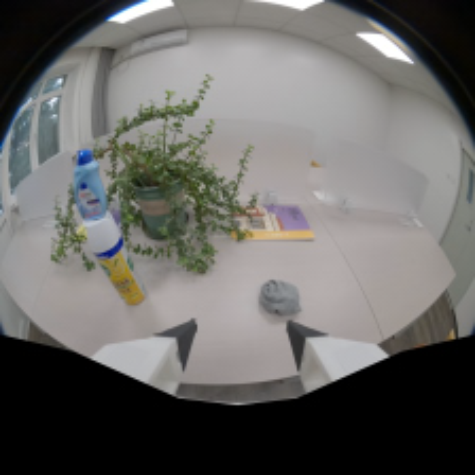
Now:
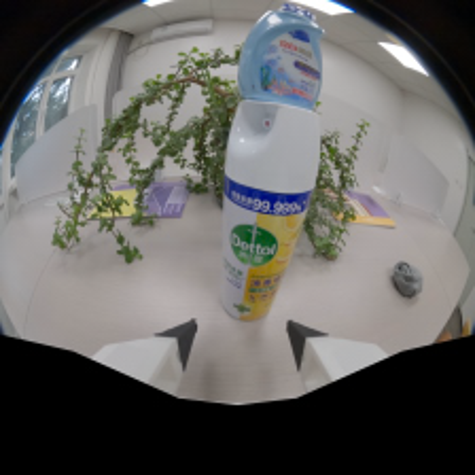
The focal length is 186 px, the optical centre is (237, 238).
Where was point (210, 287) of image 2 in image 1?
hidden
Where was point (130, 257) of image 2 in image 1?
[88, 268]
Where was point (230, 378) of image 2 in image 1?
[114, 332]
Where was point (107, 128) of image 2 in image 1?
[69, 191]
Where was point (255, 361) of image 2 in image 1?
[126, 326]
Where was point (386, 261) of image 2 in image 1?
[267, 276]
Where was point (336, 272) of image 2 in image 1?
[198, 283]
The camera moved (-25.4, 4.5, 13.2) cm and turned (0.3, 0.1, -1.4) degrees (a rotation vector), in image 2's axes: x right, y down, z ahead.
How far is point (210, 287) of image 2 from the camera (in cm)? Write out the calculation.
In image 1: hidden, so can't triangulate
Depth: about 24.2 cm
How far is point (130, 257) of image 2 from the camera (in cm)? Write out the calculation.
In image 1: (88, 268)
Lens distortion: too large to triangulate
Depth: about 25.9 cm
